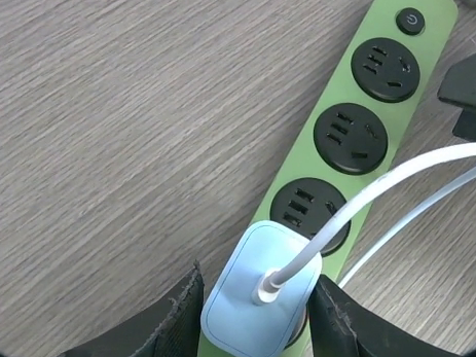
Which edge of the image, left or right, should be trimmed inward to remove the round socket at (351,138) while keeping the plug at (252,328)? right
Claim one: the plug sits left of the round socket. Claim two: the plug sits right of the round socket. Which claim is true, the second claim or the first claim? the first claim
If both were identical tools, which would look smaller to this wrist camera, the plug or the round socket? the round socket
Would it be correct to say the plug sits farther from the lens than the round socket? no
